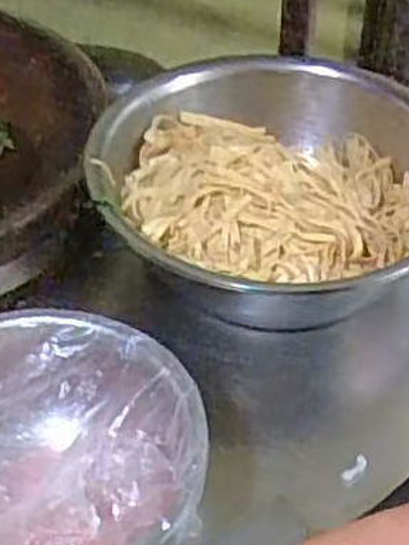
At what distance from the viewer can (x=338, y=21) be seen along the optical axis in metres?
1.47

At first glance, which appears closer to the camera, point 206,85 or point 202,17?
point 206,85

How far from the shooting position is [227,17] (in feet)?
5.17

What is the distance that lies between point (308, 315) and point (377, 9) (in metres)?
0.73

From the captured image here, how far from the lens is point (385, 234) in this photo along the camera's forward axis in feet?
2.66

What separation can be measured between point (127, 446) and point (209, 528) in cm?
10.4

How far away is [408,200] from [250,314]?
0.22 meters

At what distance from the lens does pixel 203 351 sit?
74.9cm

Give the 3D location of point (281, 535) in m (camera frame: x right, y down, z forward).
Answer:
(0.058, 0.201, 0.623)

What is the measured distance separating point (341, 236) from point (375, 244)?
38 millimetres

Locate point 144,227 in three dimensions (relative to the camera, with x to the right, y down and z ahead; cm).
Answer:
(-5.2, -3.7, 78.2)

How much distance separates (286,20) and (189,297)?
2.580 feet

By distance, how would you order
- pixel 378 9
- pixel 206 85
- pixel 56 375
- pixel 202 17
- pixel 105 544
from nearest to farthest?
pixel 105 544 → pixel 56 375 → pixel 206 85 → pixel 378 9 → pixel 202 17

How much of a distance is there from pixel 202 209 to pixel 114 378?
21.4 centimetres

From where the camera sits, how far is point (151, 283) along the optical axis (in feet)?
2.55

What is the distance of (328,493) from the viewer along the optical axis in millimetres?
650

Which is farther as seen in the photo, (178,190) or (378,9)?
(378,9)

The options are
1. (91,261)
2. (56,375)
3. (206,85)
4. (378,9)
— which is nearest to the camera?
(56,375)

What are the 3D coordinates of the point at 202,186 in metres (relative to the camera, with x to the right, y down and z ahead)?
(0.000, -0.075, 0.793)

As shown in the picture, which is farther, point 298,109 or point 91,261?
point 298,109

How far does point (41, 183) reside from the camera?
0.78m

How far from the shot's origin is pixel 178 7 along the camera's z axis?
1.57 m

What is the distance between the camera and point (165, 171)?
2.722ft
